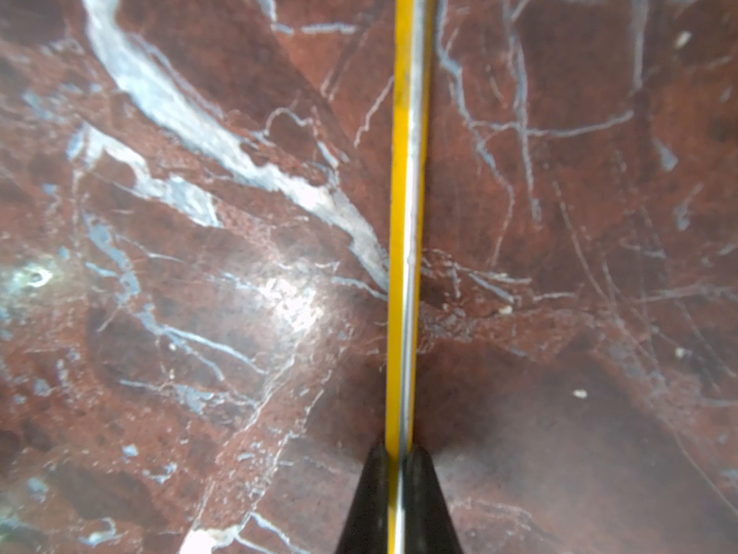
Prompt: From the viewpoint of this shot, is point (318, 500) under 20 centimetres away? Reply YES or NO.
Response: YES

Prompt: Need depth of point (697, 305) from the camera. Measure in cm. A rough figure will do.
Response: 7 centimetres

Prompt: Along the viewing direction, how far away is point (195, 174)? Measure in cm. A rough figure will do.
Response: 8 centimetres

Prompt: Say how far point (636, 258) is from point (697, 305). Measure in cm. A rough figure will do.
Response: 2 centimetres

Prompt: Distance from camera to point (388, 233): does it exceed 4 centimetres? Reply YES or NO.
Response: YES

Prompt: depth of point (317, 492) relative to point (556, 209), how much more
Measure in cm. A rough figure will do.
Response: 3 centimetres

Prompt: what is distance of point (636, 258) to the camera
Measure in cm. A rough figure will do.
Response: 7 centimetres

